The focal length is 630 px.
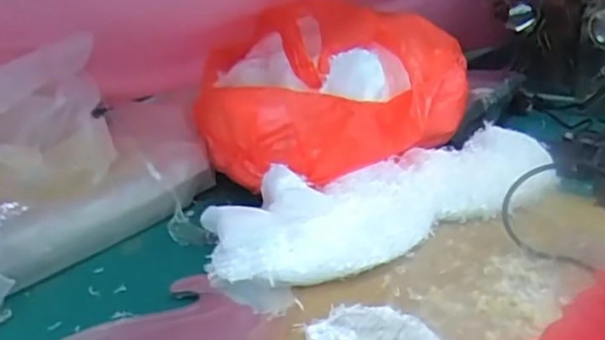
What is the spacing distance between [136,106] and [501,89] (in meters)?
0.589

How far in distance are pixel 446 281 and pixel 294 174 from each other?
219mm

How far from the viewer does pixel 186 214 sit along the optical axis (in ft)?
2.691

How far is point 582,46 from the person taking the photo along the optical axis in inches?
46.73

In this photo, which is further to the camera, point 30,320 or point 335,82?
point 335,82

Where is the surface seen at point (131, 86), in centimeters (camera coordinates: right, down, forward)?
(-27.3, -13.3, 102.7)

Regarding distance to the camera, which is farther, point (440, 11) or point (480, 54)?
point (480, 54)

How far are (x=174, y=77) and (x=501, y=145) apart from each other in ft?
1.771

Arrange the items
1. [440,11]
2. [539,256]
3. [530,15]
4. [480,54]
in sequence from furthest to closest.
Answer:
[480,54]
[440,11]
[530,15]
[539,256]

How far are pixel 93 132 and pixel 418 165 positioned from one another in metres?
0.386

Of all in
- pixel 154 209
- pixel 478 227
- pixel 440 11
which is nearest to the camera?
pixel 478 227

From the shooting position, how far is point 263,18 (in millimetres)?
1039

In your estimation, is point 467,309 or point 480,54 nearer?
point 467,309

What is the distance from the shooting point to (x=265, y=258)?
1.997ft

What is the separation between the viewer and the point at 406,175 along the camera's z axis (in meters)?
0.744

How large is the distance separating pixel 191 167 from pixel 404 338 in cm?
39.8

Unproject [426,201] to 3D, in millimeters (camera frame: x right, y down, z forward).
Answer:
(143, 36, 713)

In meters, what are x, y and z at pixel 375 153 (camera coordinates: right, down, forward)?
(0.085, -0.020, 0.723)

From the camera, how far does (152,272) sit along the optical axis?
2.309 feet

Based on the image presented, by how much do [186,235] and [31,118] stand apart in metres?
0.212

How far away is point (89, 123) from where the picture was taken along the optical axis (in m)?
0.736

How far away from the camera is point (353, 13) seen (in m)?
0.987

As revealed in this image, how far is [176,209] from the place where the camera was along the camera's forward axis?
0.794m
